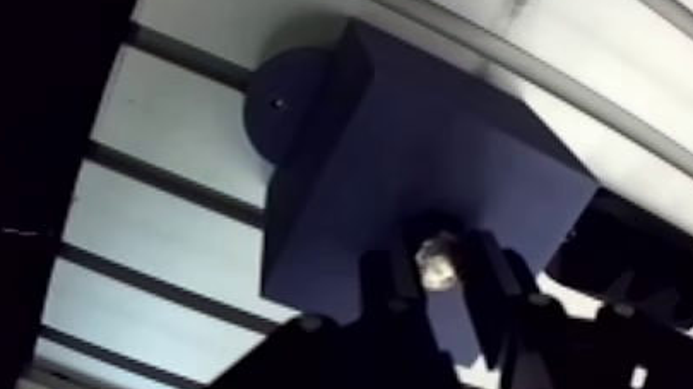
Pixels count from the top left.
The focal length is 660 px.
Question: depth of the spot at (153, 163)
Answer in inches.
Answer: 9.6 in

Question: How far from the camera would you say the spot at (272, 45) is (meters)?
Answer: 0.227 m

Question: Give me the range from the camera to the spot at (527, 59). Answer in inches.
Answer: 9.4 in

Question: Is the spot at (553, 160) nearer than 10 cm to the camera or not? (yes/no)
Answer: no

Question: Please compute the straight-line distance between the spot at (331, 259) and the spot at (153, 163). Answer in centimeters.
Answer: 9.8 cm

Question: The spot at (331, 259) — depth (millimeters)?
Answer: 182 mm

